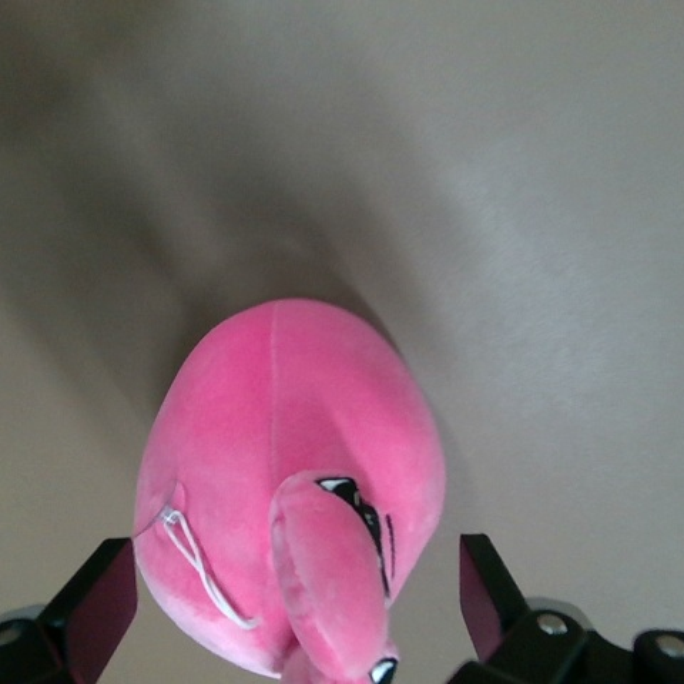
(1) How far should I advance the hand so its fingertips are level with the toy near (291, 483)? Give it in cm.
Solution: 0.8 centimetres.
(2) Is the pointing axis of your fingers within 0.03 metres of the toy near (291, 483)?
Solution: Yes.
